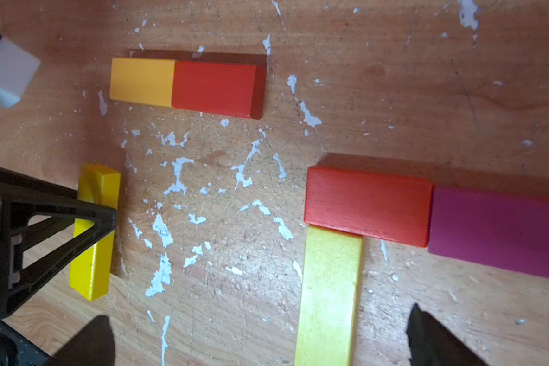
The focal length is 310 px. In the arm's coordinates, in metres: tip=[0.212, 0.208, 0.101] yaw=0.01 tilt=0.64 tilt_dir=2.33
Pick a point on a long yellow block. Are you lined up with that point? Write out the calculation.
Long yellow block: pixel (329, 315)
Spot straight below the gripper: (329, 257)
Error right in the image ~ 0.001 m
Error up in the image ~ -0.028 m
Image right, in the arm's axes = (cos(yaw), sin(yaw)) = (cos(0.01), sin(0.01)) = (1.000, 0.010)
Image up, in the arm's axes = (-sin(yaw), cos(yaw)) = (-0.010, 1.000)
Move = error right * image right + error up * image up = 0.001 * (1.000, 0.010) + (-0.028) * (-0.010, 1.000) = (0.001, -0.028) m
New position = tip + move = (0.212, 0.208) + (0.001, -0.028) = (0.213, 0.180) m
Length of the move = sqrt(0.001**2 + (-0.028)**2) = 0.028 m
Lined up (within 0.02 m)? 0.028 >= 0.02, so no
